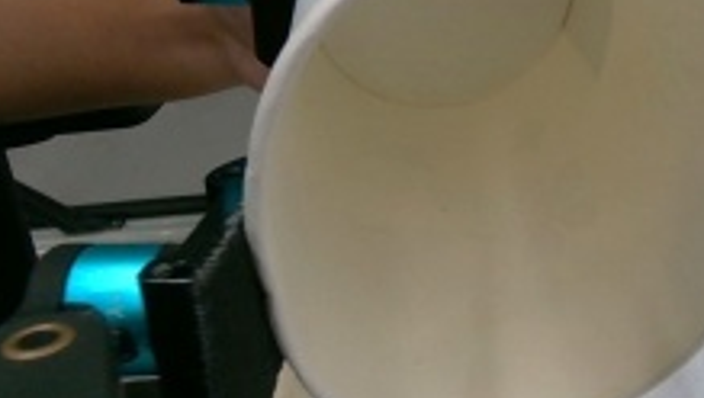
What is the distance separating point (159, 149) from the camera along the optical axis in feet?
5.63

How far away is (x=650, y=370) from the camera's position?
3.82 inches

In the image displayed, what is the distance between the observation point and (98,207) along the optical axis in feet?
4.93

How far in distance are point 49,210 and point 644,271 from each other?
1496mm

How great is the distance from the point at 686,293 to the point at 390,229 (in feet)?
0.16

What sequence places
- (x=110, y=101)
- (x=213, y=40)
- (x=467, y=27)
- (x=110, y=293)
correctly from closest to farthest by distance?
(x=110, y=293)
(x=467, y=27)
(x=213, y=40)
(x=110, y=101)

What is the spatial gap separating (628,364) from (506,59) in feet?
0.23

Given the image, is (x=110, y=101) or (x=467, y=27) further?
(x=110, y=101)

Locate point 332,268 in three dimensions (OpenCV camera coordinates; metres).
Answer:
(-0.002, 0.010, 0.101)

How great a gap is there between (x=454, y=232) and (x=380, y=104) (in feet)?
0.12

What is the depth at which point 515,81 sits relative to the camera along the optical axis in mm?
146

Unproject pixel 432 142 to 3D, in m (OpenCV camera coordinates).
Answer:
(0.017, -0.011, 0.144)

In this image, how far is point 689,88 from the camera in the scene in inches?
3.61

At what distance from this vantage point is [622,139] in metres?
0.11

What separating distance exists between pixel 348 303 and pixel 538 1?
7.2cm

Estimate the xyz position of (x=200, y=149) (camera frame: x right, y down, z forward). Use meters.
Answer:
(-0.343, -0.114, 1.701)

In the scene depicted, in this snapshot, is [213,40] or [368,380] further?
[213,40]

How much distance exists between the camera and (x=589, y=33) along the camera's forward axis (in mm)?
122

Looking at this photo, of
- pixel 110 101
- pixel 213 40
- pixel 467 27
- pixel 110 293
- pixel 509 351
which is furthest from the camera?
pixel 110 101

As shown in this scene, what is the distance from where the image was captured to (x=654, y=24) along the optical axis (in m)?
0.10

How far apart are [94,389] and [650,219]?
80 millimetres

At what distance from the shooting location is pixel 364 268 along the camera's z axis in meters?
0.11

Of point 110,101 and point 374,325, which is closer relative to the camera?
point 374,325
